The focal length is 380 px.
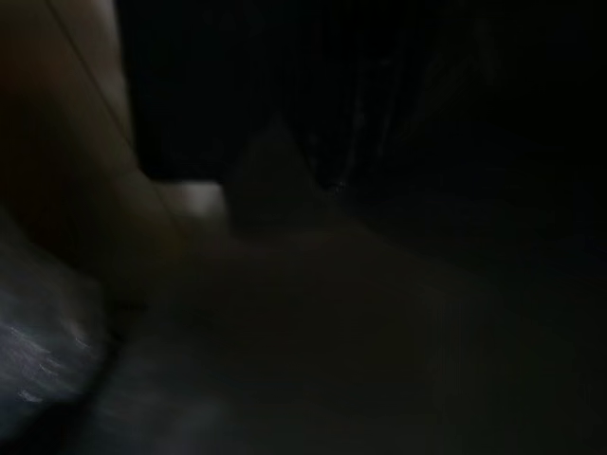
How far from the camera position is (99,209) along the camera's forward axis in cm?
79.9

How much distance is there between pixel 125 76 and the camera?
626 millimetres

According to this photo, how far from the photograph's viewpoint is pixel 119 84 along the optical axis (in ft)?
2.078

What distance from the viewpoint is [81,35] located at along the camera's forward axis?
0.595 m

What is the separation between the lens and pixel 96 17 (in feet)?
1.916

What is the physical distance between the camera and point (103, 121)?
673mm
